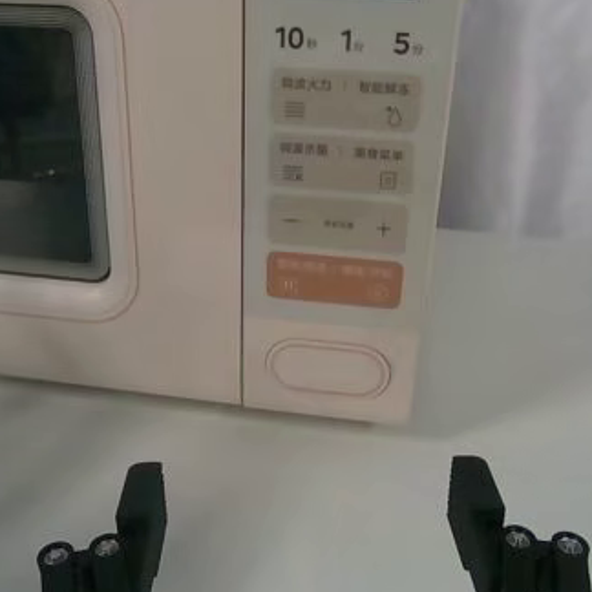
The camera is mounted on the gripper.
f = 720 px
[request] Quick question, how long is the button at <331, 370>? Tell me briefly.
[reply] Best guess, 57 mm.
